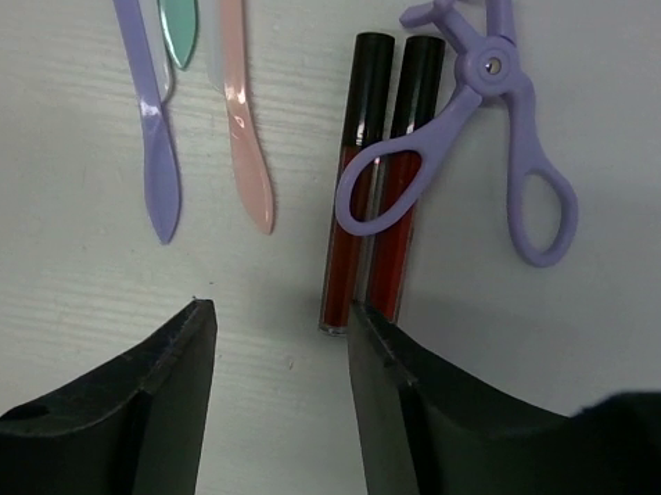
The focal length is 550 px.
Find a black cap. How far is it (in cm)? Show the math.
Pixel: (374, 47)
Endpoints: (361, 146), (376, 33)
Size in the image = √((376 − 361)² + (146 − 33)²) = 114 px
Actual size ≈ 3.6 cm
Depth = focal length × actual size / size in the image = 550 × 3.6 / 114 = 17.4 cm
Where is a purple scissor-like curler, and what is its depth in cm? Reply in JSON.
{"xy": [488, 71], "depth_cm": 17.1}
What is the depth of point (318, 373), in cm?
20.1
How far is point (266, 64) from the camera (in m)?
0.191
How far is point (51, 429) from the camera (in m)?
0.062
